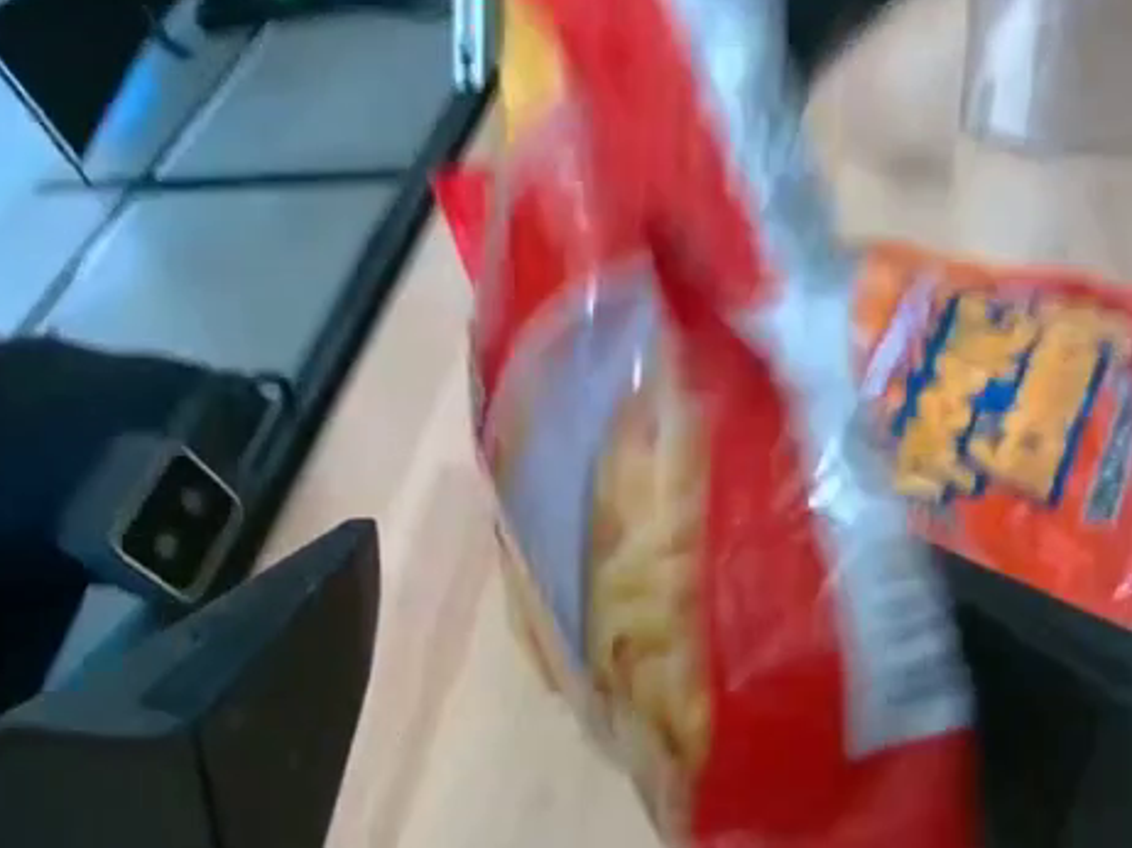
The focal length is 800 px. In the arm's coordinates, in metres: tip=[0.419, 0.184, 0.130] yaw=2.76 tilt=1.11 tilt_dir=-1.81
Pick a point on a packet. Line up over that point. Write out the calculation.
Packet: at (675, 599)
Spot straight below the gripper: (587, 560)
Error right in the picture ~ 0.012 m
Error up in the picture ~ -0.023 m
Picture right, in the arm's axes = (cos(yaw), sin(yaw)) = (cos(2.76), sin(2.76)) = (-0.928, 0.372)
Picture up, in the arm's axes = (-sin(yaw), cos(yaw)) = (-0.372, -0.928)
Move = error right * picture right + error up * picture up = 0.012 * (-0.928, 0.372) + (-0.023) * (-0.372, -0.928) = (-0.003, 0.026) m
Target = tip + move = (0.419, 0.184) + (-0.003, 0.026) = (0.416, 0.210) m
Length of the move = sqrt((-0.003)**2 + 0.026**2) = 0.026 m
Lined up before moving (within 0.02 m)? 0.026 >= 0.02, so no
